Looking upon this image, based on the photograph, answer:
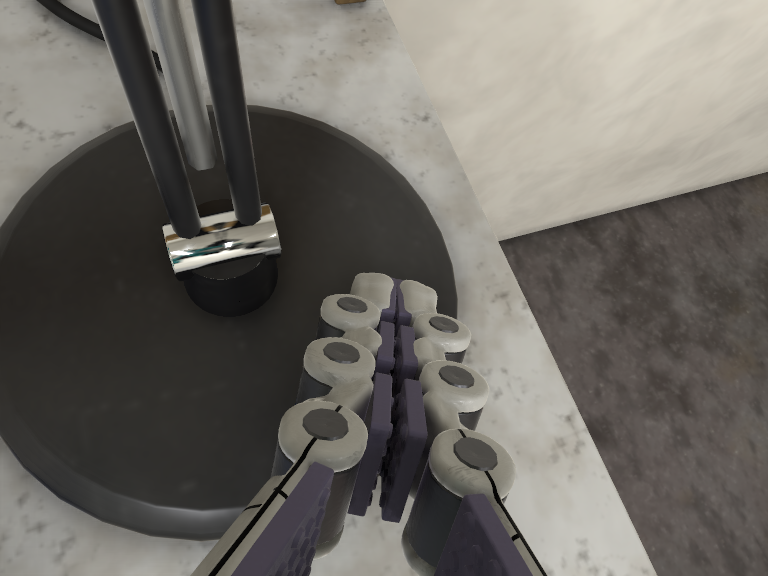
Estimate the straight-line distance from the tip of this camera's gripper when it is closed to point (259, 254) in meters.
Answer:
0.048

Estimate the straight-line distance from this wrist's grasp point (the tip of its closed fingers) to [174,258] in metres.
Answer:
0.065

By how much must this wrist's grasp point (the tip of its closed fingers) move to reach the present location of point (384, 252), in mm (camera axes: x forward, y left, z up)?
(54, 1, 27)

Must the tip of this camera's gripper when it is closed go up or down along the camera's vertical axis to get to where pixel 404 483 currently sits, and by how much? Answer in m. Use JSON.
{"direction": "down", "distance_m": 0.023}

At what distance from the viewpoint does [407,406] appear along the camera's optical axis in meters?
0.102

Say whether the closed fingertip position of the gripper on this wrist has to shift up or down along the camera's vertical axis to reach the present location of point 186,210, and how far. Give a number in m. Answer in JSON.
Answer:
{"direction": "up", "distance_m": 0.035}

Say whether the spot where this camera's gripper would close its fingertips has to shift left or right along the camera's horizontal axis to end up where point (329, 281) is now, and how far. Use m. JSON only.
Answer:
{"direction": "left", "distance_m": 0.021}

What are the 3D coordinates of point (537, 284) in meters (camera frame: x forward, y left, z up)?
(1.191, -0.342, 0.008)

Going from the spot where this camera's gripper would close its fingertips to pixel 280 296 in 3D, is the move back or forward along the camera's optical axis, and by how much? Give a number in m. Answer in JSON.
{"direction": "forward", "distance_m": 0.038}

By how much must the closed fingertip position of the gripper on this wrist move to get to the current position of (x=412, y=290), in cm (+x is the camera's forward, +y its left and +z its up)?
(0.2, -0.7, 1.3)

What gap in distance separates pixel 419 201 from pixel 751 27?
837 millimetres

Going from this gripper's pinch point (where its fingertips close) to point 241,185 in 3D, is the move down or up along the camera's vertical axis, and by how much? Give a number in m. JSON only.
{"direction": "up", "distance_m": 0.041}

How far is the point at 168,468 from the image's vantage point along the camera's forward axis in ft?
0.533

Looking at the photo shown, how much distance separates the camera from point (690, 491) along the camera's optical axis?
1054 millimetres

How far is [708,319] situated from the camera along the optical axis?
1225 millimetres

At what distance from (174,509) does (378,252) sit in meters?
0.109

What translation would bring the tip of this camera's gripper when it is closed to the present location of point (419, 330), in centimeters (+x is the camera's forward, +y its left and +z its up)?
(-1.7, -0.8, 0.3)

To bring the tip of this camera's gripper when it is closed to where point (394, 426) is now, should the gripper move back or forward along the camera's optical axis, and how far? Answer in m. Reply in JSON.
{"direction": "back", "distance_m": 0.043}

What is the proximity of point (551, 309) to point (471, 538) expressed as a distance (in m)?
1.146

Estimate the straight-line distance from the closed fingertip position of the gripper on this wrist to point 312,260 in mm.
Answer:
59
